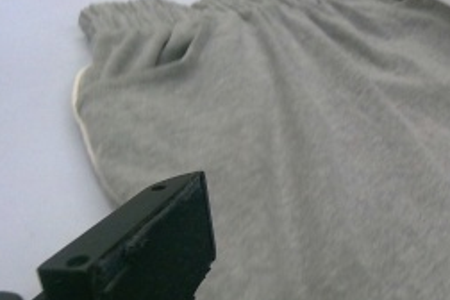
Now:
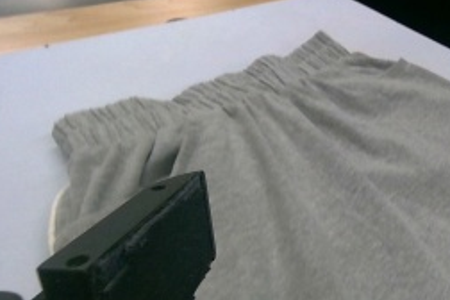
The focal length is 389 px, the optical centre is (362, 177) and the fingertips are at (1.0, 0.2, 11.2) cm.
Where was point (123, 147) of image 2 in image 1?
[142, 33]
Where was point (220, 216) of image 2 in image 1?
[227, 95]
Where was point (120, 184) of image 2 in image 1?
[138, 61]
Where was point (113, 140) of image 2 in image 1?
[133, 27]
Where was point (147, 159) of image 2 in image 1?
[163, 46]
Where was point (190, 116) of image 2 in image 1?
[206, 17]
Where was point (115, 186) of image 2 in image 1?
[133, 63]
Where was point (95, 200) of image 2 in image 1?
[114, 70]
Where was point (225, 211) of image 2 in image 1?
[233, 91]
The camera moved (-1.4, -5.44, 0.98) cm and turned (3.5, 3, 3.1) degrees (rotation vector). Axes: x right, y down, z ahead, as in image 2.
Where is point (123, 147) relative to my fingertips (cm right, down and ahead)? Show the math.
In image 1: (142, 33)
Lens distortion: small
With the camera's turn undone = (142, 33) rotated by (-3.5, -3, -3.1) degrees = (112, 68)
Parallax in y = 68 - 147 = -79 px
Pixels from centre = 68 - 177 = -109 px
Depth = (focal length · move down - pixels from centre · move ahead) / parallax = (389 · (-5.44) - (-109) · 0.98) / (-79) = (-2116.16 - (-106.82)) / (-79) = -2009.34 / (-79) = 25.4 cm
Right of the camera ≈ -15.8 cm
Down from the camera ≈ -2.0 cm
From the fingertips = (right, down, depth) - fingertips = (-15.8, -2.0, 25.4) - (1.0, 0.2, 11.2) = (-16.8, -2.2, 14.2) cm
Would the fingertips close on that exact spot? no
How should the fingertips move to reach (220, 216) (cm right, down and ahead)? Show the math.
In image 1: (227, 95)
Lens distortion: small
With the camera's turn undone = (227, 95) rotated by (-3.5, -3, -3.1) degrees = (202, 126)
Parallax in y = 126 - 216 = -90 px
Pixels from centre = 126 - 177 = -51 px
Depth = (focal length · move down - pixels from centre · move ahead) / parallax = (389 · (-5.44) - (-51) · 0.98) / (-90) = (-2116.16 - (-49.98)) / (-90) = -2066.18 / (-90) = 23.0 cm
Right of the camera = (x - centre x) · depth / focal length = (220 - 362) · 23.0 / 389 = -8.4 cm
Down from the camera = (y - centre y) · depth / focal length = (216 - 177) · 23.0 / 389 = 2.3 cm
From the fingertips = (right, down, depth) - fingertips = (-8.4, 2.3, 23.0) - (1.0, 0.2, 11.2) = (-9.4, 2.1, 11.8) cm
Would the fingertips close on that exact spot? no
